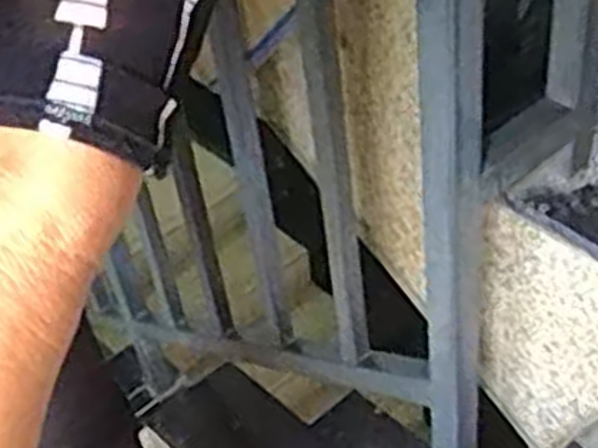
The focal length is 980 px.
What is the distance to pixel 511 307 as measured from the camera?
33.91 inches

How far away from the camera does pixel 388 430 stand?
1.062 metres

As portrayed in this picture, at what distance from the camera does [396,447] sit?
104.3 centimetres

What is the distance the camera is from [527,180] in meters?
0.771

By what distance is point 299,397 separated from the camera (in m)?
1.233

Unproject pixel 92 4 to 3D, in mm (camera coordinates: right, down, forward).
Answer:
(-54, -57, 265)

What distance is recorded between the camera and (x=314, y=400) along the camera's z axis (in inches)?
48.09

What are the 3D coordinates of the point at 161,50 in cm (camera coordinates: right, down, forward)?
(-3.8, -4.8, 27.8)

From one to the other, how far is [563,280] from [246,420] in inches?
24.90

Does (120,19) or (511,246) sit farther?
(511,246)

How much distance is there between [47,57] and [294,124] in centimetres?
72.3

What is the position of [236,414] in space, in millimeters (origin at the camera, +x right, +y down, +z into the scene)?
(-84, 256, 1315)

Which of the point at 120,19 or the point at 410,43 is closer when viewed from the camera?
the point at 120,19

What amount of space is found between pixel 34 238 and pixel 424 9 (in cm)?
38.5

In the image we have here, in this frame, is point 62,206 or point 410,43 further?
point 410,43

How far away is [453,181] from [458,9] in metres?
0.125

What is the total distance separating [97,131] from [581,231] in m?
0.541

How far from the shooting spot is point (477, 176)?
2.204 feet

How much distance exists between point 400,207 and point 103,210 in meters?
0.672

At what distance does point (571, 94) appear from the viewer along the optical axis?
28.62 inches

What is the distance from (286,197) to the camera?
1.061 meters
